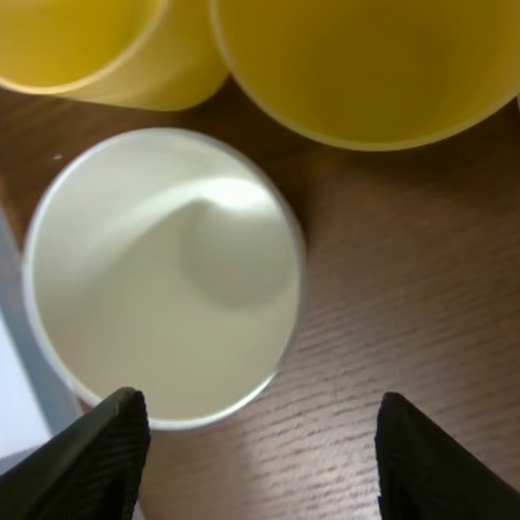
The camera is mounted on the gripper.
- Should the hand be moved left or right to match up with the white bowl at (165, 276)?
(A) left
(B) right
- A
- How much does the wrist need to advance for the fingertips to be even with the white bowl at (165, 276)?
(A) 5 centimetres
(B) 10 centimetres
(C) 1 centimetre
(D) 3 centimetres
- B
